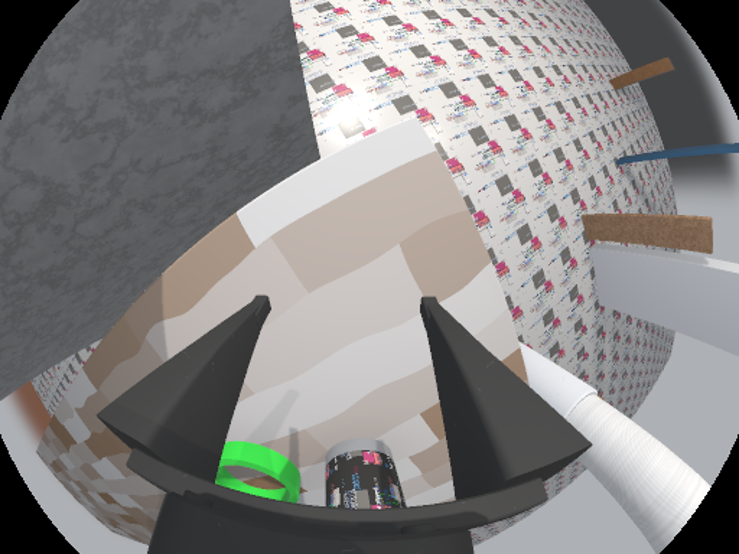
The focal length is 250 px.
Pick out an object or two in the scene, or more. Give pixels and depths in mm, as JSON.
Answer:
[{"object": "bottle", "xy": [361, 476], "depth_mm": 143}]

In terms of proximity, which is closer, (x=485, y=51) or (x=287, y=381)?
(x=287, y=381)

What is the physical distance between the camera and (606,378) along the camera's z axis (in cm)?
153.4

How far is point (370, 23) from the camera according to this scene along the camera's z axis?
848 mm

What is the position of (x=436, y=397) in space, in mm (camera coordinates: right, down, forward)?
(56, 101, 188)

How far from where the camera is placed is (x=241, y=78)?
0.946ft

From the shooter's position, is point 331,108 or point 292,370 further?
point 331,108

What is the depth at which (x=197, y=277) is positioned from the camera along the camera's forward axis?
149 millimetres

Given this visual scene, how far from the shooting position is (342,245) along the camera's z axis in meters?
0.159

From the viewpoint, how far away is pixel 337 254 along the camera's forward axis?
15.9cm

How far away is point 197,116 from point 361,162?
1.305ft

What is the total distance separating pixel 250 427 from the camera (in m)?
0.173

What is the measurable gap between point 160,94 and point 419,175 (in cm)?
39.0

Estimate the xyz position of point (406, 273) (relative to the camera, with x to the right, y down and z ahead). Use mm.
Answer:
(25, -2, 167)

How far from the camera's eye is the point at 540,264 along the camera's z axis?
1180 mm

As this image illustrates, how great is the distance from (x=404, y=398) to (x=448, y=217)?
14.4 centimetres

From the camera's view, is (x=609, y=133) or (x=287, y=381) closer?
(x=287, y=381)

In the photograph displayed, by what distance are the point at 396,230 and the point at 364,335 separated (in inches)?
2.95
